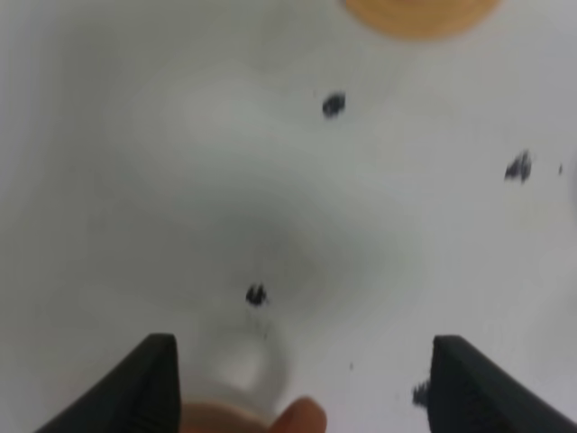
Q: I want to know how far the surface at (478, 59) is from the surface at (542, 13).
1: 5.0 cm 2: 3.0 cm 3: 14.2 cm 4: 8.4 cm
A: 2: 3.0 cm
Q: Which is the far one, the surface at (478, 59) or the surface at (140, 360)?
1: the surface at (478, 59) 2: the surface at (140, 360)
A: 1: the surface at (478, 59)
Q: Next, the distance between the surface at (93, 312) and the surface at (66, 41).
1: 26.1 cm 2: 11.4 cm 3: 7.5 cm 4: 17.2 cm
A: 2: 11.4 cm
